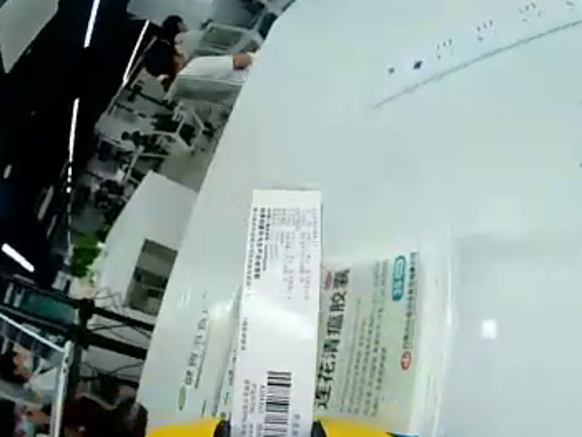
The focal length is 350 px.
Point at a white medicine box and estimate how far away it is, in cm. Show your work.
Position in the image: (273, 339)
Edges: (236, 346), (317, 351)
Apparent size = sqrt((317 - 236)^2 + (351 - 346)^2) = 81 px
Real size ≈ 2.7 cm
Depth = focal length * real size / apparent size = 350 * 2.7 / 81 = 11.7 cm
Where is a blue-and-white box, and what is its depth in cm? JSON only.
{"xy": [366, 343], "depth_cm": 16.5}
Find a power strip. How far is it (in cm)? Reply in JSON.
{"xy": [516, 19], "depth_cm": 16.5}
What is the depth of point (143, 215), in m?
1.927
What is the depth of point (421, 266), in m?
0.155
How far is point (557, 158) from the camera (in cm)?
13.2
